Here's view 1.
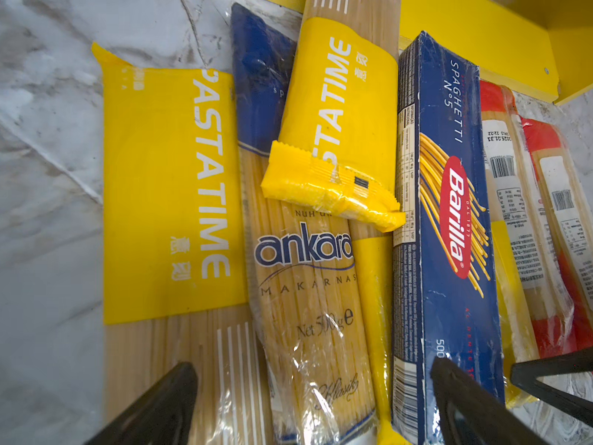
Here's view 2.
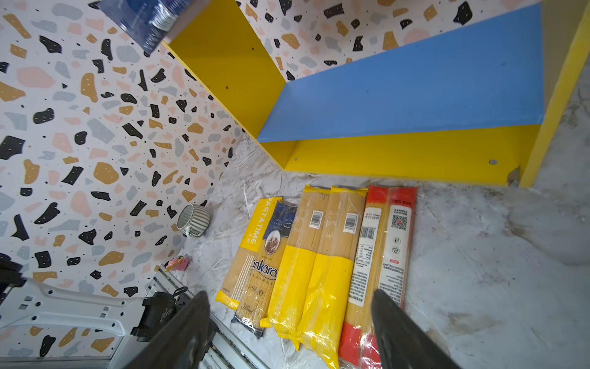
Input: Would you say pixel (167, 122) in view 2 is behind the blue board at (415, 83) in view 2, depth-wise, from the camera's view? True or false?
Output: True.
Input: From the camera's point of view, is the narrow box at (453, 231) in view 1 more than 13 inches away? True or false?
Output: False.
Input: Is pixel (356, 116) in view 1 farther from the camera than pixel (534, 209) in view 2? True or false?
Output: False.
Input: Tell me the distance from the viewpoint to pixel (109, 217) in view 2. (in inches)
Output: 25.7 inches.
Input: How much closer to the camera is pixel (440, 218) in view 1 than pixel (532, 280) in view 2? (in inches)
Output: 4.0 inches.
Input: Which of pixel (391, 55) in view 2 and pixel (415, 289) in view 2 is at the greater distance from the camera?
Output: Pixel (391, 55) in view 2.
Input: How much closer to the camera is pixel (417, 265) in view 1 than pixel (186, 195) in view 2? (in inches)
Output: 26.2 inches.
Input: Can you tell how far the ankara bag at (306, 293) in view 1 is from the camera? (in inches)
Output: 5.8 inches.
